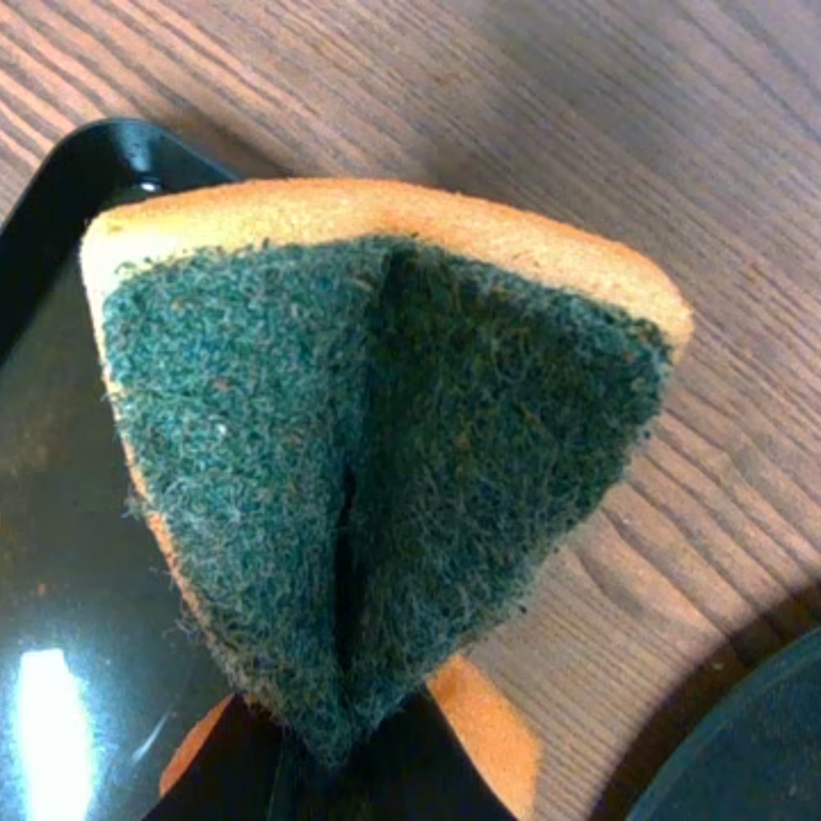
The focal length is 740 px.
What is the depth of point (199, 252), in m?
0.060
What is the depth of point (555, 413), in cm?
6.1
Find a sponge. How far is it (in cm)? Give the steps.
Position in the image: (386, 350)
Opposite edges: (198, 193), (532, 573)
Size in the image = sqrt((532 - 198)^2 + (573 - 193)^2) = 506 px
Physical size: about 4.4 cm
Distance = focal length * physical size / size in the image = 740 * 4.4 / 506 = 6.4 cm
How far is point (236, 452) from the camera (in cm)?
6.5
